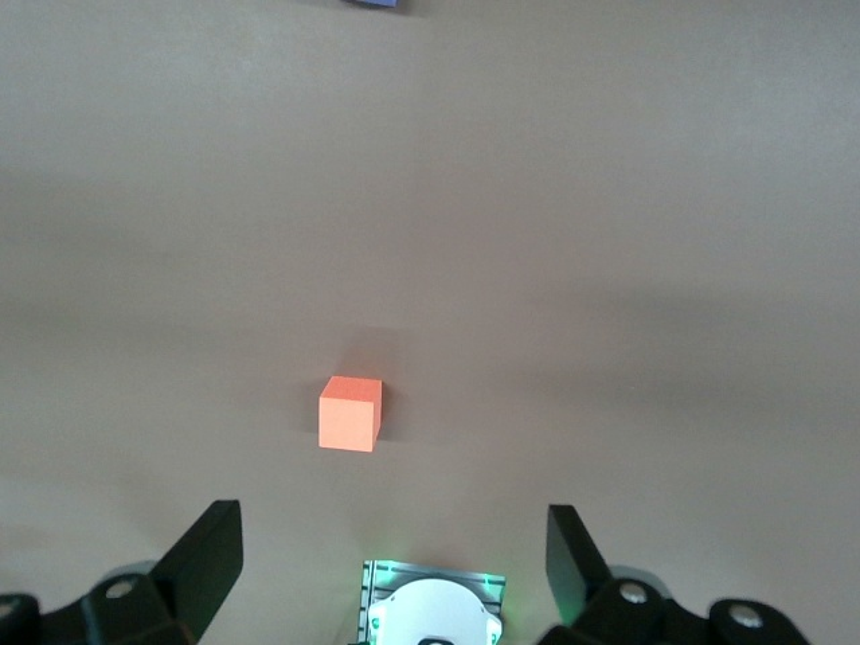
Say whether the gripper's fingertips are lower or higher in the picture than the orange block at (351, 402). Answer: Lower
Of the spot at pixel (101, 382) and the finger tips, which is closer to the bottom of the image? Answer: The finger tips
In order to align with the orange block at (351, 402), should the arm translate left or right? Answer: Left
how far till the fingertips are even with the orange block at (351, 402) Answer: 15.5 in
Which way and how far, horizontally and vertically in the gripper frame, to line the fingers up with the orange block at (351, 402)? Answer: 2.9 in left / 2.8 in down
